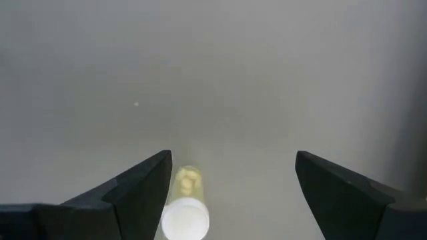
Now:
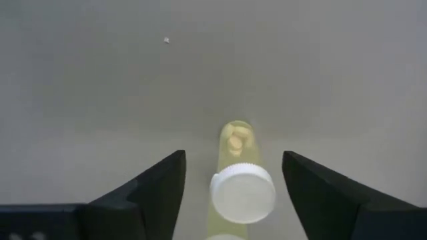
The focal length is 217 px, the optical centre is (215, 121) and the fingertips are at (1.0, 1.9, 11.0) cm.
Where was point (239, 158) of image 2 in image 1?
[189, 195]
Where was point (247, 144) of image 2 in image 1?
[195, 184]
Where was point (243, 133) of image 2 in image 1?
[193, 176]
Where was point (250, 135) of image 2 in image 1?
[198, 178]
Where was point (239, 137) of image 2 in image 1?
[190, 178]
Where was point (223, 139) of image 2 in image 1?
[177, 180]
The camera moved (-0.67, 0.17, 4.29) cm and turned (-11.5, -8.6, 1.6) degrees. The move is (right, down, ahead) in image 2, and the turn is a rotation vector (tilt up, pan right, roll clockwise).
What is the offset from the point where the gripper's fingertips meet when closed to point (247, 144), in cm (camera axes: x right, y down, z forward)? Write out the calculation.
Match in image 1: (195, 184)
Lens distortion: small
Corrected for the turn = (195, 184) rotated by (11.5, 8.6, -1.6) degrees = (229, 139)
Parallax in x = 229 - 247 = -18 px
Pixels from centre = 229 - 215 = 14 px
Depth = (focal length * move right - pixels from centre * move ahead) / parallax = (217 * (-0.67) - 14 * 4.29) / (-18) = (-145.39 - 60.06) / (-18) = -205.45 / (-18) = 11.4 cm
Right of the camera = (x - centre x) * depth / focal length = (247 - 215) * 11.4 / 217 = 1.7 cm
Down from the camera = (y - centre y) * depth / focal length = (144 - 121) * 11.4 / 217 = 1.2 cm
From the fingertips = (right, down, depth) - fingertips = (1.7, 1.2, 11.4) - (1.0, 1.9, 11.0) = (0.7, -0.7, 0.4) cm
Between the fingers? maybe
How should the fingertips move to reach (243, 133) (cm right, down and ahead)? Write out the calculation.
Match in image 1: (193, 176)
Lens distortion: small
Corrected for the turn = (193, 176) rotated by (11.5, 8.6, -1.6) degrees = (227, 131)
Parallax in x = 227 - 243 = -16 px
Pixels from centre = 227 - 215 = 12 px
Depth = (focal length * move right - pixels from centre * move ahead) / parallax = (217 * (-0.67) - 12 * 4.29) / (-16) = (-145.39 - 51.48) / (-16) = -196.87 / (-16) = 12.3 cm
Right of the camera = (x - centre x) * depth / focal length = (243 - 215) * 12.3 / 217 = 1.6 cm
Down from the camera = (y - centre y) * depth / focal length = (133 - 121) * 12.3 / 217 = 0.7 cm
From the fingertips = (right, down, depth) - fingertips = (1.6, 0.7, 12.3) - (1.0, 1.9, 11.0) = (0.6, -1.2, 1.3) cm
Between the fingers? no
